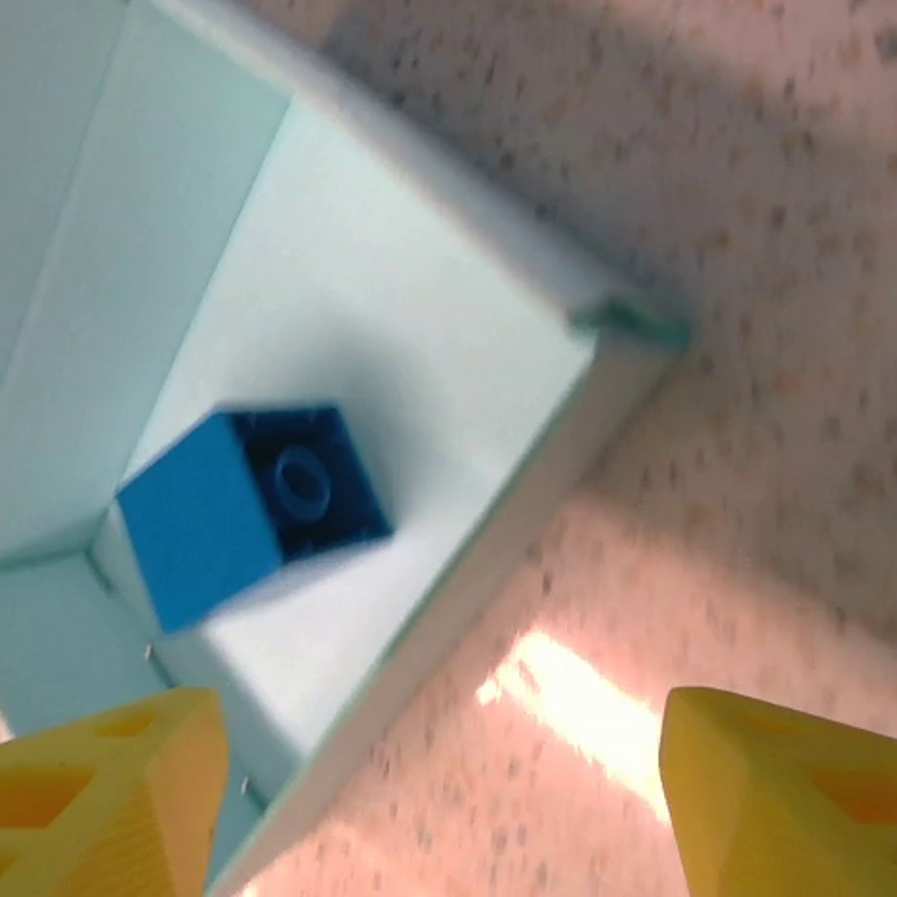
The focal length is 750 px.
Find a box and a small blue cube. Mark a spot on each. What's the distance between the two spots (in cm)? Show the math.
Box: at (115, 218), depth ≈ 15.1 cm
Small blue cube: at (260, 491), depth ≈ 13.2 cm
Gap across the image ≈ 6.4 cm
Depth gap = 15.1 - 13.2 = 1.9 cm
Straight-line distance = sqrt(gap across the image^2 + depth gap^2) = sqrt(6.4^2 + 1.9^2) = 6.7 cm
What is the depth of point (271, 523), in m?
0.13
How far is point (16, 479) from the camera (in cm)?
17.9
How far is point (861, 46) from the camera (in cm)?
10.3
